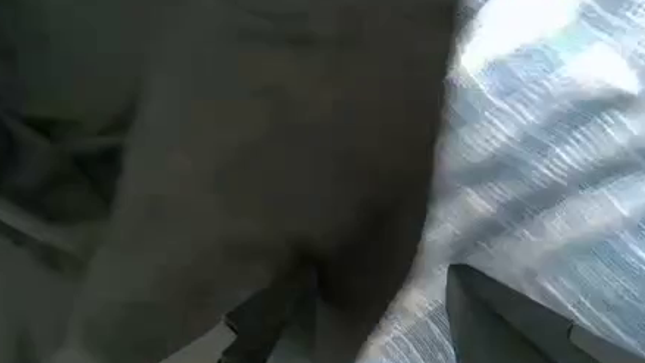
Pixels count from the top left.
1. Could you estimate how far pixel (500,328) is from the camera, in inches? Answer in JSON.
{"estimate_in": 3.0}
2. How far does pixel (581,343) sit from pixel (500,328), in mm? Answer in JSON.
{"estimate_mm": 13}
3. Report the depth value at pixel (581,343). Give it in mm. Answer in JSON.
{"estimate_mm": 67}
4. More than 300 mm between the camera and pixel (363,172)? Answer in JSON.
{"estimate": false}
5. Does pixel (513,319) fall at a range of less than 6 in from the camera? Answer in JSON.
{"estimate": true}
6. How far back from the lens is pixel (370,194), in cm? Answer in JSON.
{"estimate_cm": 12.5}
